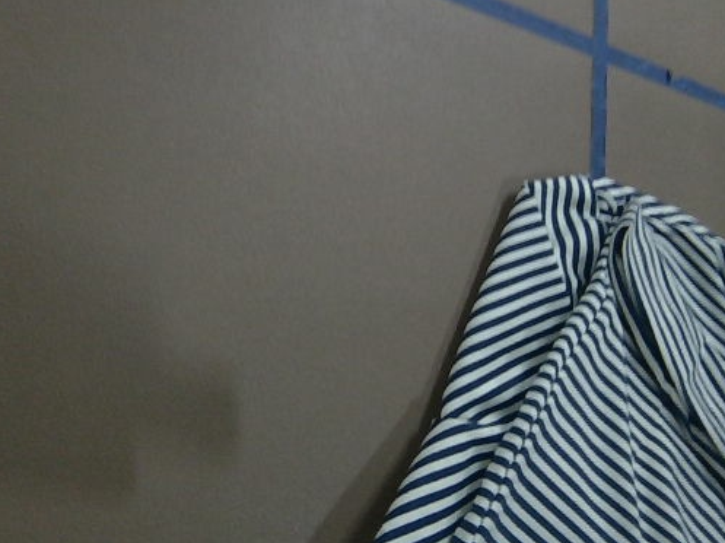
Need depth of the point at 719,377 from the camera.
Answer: 12.1 in, roughly.
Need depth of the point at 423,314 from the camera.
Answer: 10.0 in, roughly.
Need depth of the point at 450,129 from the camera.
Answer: 10.5 in, roughly.
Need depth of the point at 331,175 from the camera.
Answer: 9.5 in, roughly.
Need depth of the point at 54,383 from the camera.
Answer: 7.7 in, roughly.
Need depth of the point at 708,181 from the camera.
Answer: 13.2 in, roughly.
